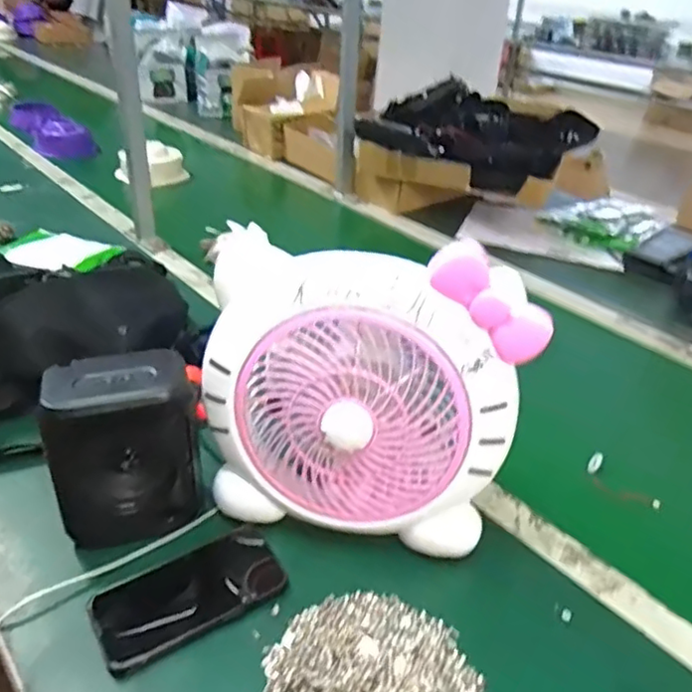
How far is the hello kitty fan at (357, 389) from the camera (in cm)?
52.1
